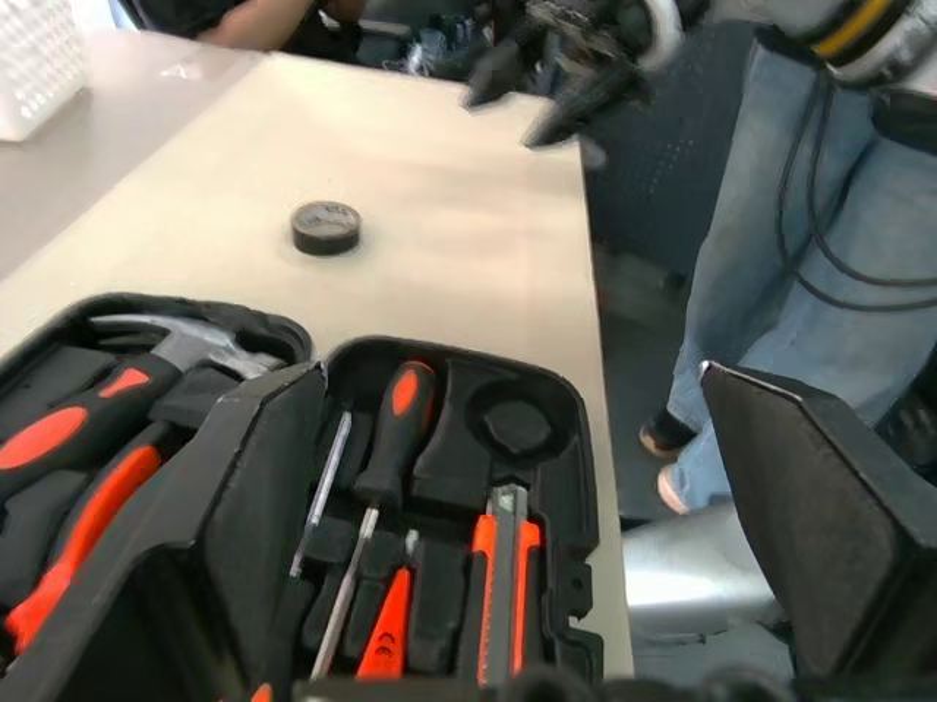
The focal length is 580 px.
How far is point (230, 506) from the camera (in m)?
0.065
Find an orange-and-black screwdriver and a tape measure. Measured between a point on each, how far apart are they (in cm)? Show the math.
Orange-and-black screwdriver: at (502, 639), depth ≈ 21.7 cm
Tape measure: at (327, 227), depth ≈ 42.6 cm
Difference across the image ≈ 23.2 cm
Depth difference = 42.6 - 21.7 = 20.9 cm
Distance = √(difference across the image² + depth difference²) = √(23.2² + 20.9²) = 31.2 cm
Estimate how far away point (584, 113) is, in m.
0.374
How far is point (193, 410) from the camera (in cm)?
27.5
